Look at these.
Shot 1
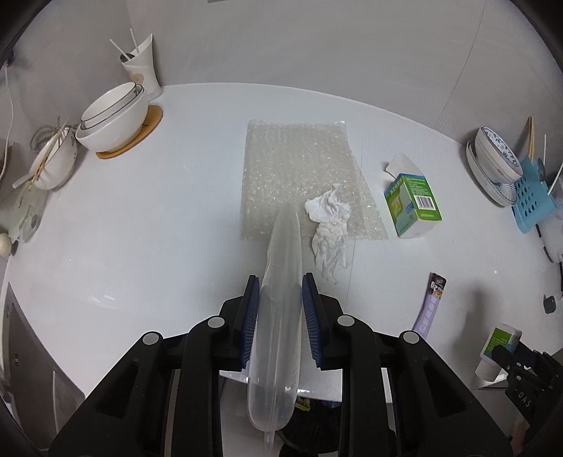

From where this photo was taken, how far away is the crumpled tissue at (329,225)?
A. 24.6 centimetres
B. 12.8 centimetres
A
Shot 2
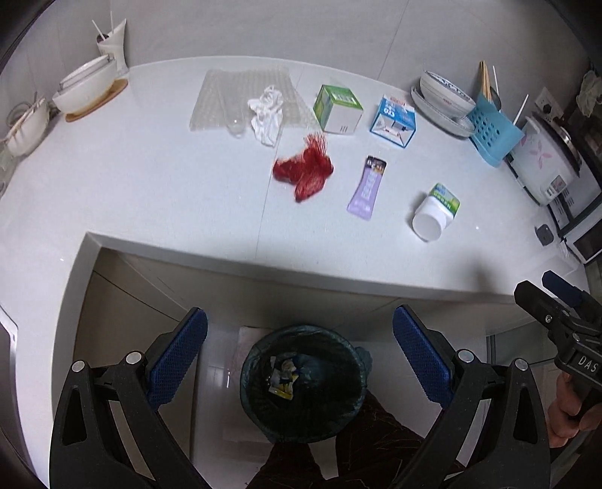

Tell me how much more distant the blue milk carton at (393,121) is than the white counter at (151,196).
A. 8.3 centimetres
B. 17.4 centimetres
A
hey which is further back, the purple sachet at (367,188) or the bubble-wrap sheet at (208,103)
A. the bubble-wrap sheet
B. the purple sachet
A
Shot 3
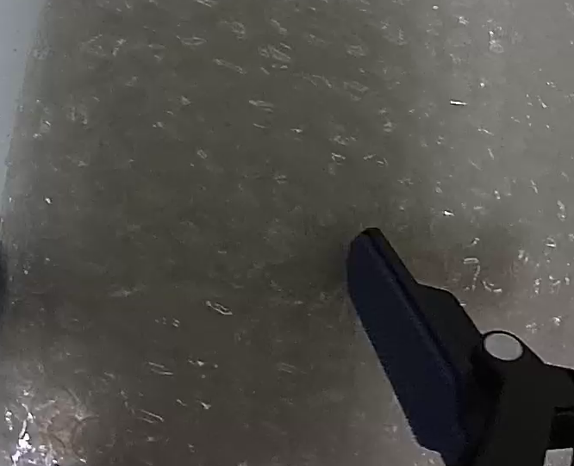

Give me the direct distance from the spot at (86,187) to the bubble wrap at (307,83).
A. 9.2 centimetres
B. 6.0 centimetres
B
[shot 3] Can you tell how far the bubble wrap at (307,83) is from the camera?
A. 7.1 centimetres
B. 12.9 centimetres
B
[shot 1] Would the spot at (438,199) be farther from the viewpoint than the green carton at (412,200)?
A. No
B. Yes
B
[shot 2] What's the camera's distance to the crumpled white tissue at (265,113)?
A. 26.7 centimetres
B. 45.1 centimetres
A
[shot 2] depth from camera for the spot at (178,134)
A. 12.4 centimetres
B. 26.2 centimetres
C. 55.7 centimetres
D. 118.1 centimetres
B
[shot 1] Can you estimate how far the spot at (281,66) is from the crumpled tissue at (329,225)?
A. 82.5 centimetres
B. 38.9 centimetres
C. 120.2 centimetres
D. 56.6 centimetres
B
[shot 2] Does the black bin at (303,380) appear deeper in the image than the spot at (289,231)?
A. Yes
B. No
A
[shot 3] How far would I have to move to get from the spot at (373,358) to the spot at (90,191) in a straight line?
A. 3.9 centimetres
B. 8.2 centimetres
B
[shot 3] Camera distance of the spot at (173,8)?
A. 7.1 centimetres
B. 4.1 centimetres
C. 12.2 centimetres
C
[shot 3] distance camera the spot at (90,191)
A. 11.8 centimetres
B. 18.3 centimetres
A
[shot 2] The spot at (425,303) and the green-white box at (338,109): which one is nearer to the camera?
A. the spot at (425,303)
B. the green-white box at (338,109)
B
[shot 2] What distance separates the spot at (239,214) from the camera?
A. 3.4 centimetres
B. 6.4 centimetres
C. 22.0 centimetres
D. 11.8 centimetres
C
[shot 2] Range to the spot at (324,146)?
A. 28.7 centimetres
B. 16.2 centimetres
A
